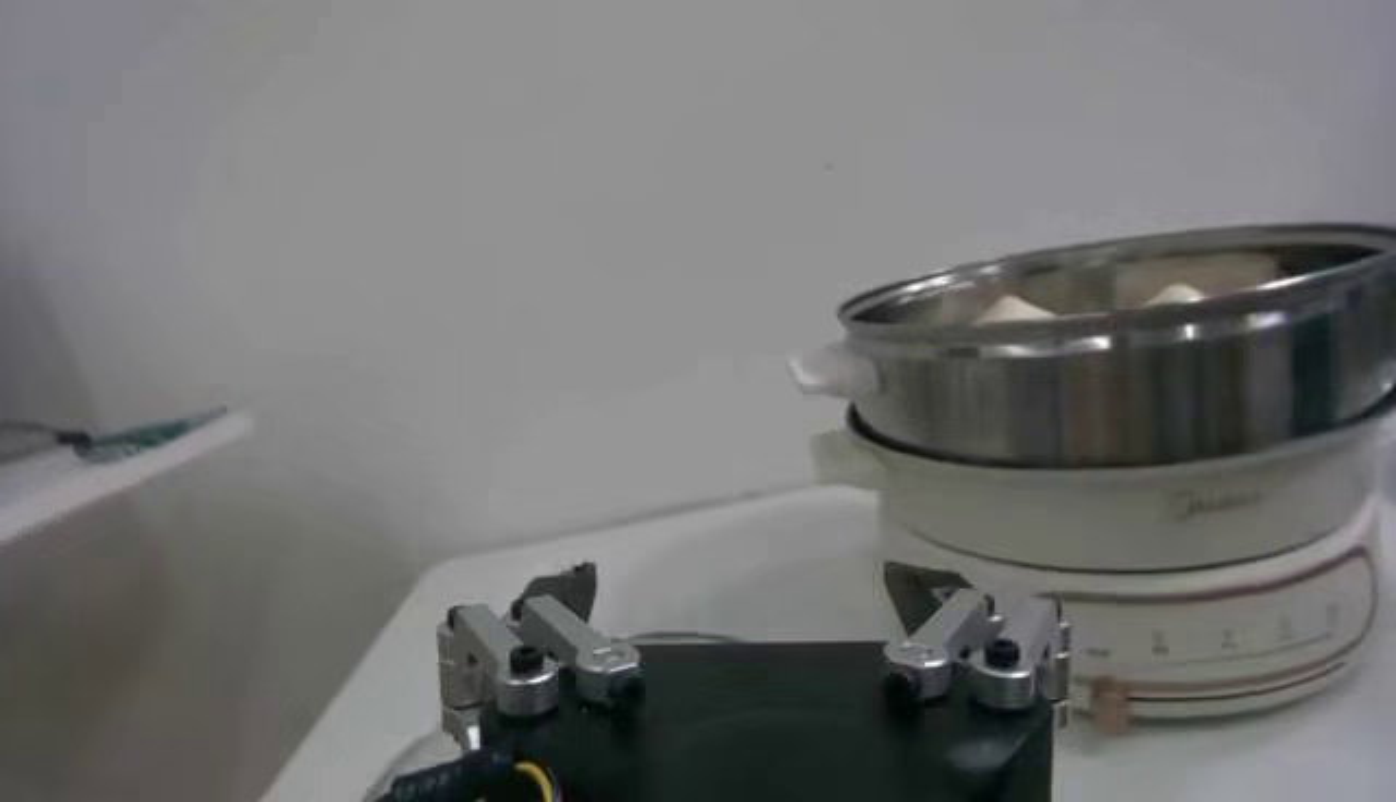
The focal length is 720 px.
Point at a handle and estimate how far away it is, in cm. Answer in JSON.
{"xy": [832, 371], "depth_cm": 42.6}
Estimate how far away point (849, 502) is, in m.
0.713
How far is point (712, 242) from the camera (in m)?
0.719
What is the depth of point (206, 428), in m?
0.572
